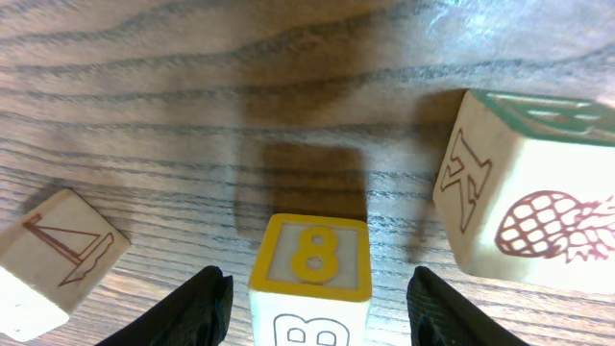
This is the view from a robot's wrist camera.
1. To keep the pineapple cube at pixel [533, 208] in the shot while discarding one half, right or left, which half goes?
left
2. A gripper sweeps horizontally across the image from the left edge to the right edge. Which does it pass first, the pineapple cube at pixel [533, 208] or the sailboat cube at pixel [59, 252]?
the sailboat cube
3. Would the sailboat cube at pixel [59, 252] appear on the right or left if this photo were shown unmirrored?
left
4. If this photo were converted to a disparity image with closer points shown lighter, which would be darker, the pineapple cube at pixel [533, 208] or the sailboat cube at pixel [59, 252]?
the sailboat cube
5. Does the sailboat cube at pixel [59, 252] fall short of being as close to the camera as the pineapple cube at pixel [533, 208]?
yes
